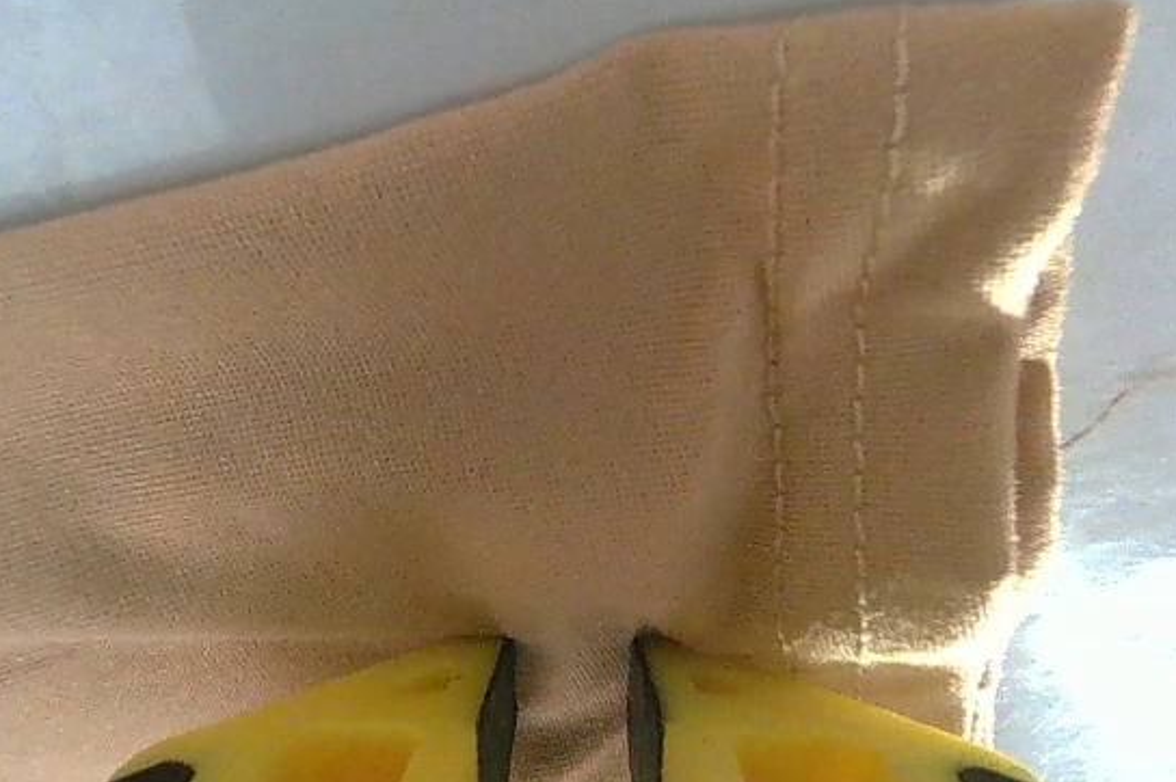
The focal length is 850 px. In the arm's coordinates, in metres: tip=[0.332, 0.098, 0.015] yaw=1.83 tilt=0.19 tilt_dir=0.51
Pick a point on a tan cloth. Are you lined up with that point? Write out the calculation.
Tan cloth: pixel (666, 338)
Where the gripper would land: (572, 675)
Gap right in the image ≈ 0.007 m
Gap up in the image ≈ 0.044 m
Image right, in the arm's axes = (cos(yaw), sin(yaw)) = (cos(1.83), sin(1.83)) = (-0.256, 0.967)
Image up, in the arm's axes = (-sin(yaw), cos(yaw)) = (-0.967, -0.256)
Move = gap right × image right + gap up × image up = 0.007 × (-0.256, 0.967) + 0.044 × (-0.967, -0.256) = (-0.044, -0.004) m
Target = tip + move = (0.332, 0.098) + (-0.044, -0.004) = (0.288, 0.094) m
Distance to move = √((-0.044)² + (-0.004)²) = 0.044 m
Lined up (within 0.02 m)? 0.044 ≥ 0.02, so no
